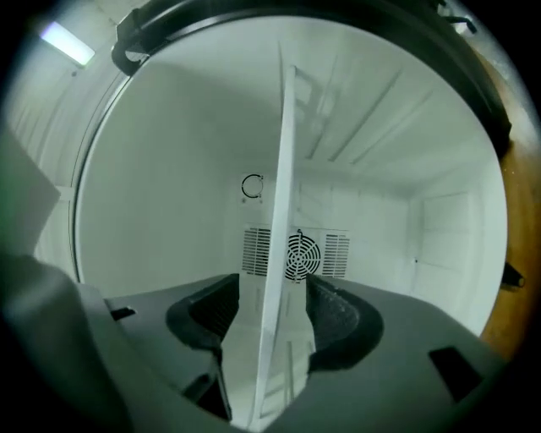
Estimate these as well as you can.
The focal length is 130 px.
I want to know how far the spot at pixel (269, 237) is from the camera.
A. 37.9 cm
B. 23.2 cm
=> B.
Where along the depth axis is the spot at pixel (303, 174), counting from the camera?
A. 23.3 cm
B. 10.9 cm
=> A.
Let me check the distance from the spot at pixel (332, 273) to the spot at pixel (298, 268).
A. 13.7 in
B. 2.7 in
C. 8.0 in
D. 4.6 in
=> B.
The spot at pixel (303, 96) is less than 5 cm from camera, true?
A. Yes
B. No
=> B.
